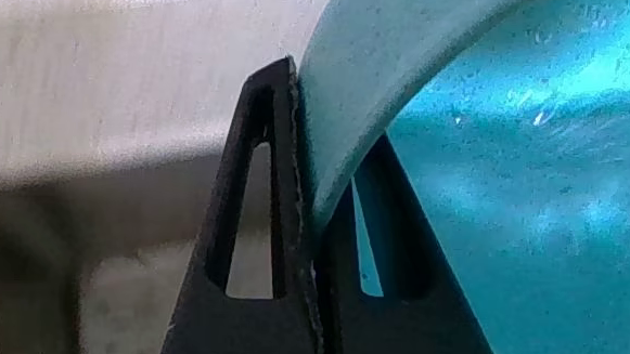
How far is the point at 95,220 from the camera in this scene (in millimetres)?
434

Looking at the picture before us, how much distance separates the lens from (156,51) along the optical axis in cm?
37.9

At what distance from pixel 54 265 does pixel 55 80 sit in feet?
0.458

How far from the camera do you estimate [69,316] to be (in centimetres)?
48.2

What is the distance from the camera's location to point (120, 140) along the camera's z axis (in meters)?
0.361

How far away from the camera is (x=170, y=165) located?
38.1cm

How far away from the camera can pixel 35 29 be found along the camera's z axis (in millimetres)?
371

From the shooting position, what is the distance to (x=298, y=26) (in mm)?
401

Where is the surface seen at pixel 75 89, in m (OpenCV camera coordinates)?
(-0.129, -0.047, 0.365)

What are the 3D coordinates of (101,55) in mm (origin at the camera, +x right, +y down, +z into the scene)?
(-117, -67, 373)

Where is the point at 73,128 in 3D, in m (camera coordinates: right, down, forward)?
(-0.127, -0.026, 0.358)

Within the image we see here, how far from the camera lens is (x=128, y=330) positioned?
1.753ft

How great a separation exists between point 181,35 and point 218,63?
0.027 m

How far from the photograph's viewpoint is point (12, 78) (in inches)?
14.17
